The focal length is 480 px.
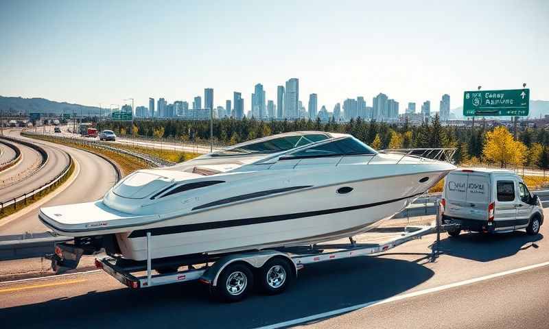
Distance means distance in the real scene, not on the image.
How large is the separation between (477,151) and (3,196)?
5474cm

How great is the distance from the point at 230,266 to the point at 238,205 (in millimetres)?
1093

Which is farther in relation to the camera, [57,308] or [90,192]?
[90,192]

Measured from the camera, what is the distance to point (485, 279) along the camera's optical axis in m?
9.83

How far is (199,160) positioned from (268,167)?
191 centimetres

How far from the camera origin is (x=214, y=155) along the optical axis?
1085 cm

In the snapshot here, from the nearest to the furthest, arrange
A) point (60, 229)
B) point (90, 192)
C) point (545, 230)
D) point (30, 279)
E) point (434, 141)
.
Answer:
point (60, 229)
point (30, 279)
point (545, 230)
point (90, 192)
point (434, 141)

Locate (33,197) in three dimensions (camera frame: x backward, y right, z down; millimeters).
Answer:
(-25984, -12934, 1748)

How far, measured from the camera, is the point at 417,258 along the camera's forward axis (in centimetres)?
1166

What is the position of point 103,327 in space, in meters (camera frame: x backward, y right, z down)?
(-7.25, -2.55, 2.44)

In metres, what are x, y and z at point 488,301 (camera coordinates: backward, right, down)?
(-8.53, 3.76, 2.41)

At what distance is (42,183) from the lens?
114 feet

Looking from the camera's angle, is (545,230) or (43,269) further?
(545,230)

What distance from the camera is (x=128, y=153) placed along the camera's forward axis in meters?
48.0

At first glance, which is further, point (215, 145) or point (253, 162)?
point (215, 145)

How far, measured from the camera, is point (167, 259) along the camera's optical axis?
8.47m

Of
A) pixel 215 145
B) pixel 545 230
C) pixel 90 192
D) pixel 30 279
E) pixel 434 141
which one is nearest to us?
pixel 30 279

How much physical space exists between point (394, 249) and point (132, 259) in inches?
282

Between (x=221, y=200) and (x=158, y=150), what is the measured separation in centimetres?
5157

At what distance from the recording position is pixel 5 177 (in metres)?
41.3

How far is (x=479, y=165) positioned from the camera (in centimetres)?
4616

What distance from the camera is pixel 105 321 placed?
7512 millimetres

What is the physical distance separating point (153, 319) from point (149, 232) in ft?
4.51
